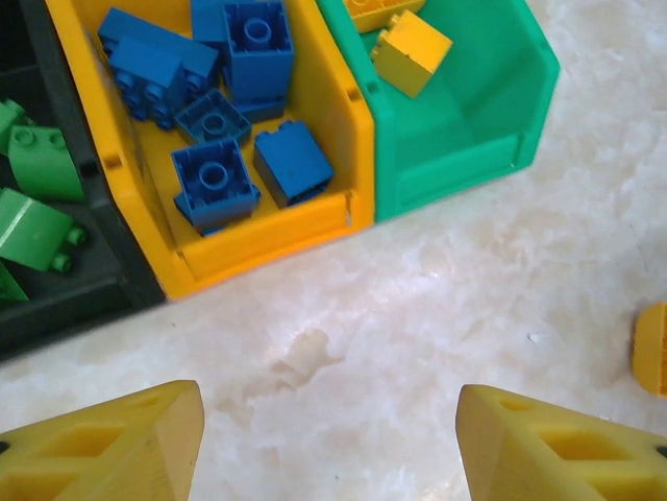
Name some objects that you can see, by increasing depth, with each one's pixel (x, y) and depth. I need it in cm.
black plastic bin: [109, 279]; 19.2 cm
blue toy block: [218, 190]; 19.7 cm
orange plastic bin: [136, 157]; 20.1 cm
green toy block: [33, 234]; 20.5 cm
green toy block: [43, 167]; 20.9 cm
blue toy block: [151, 80]; 21.0 cm
blue toy block: [260, 49]; 21.0 cm
blue toy block: [199, 61]; 23.2 cm
blue toy block: [289, 160]; 23.3 cm
blue toy block: [212, 117]; 23.9 cm
blue toy block: [255, 112]; 25.2 cm
yellow toy block: [406, 54]; 26.4 cm
yellow toy block: [649, 357]; 27.4 cm
green plastic bin: [482, 117]; 28.4 cm

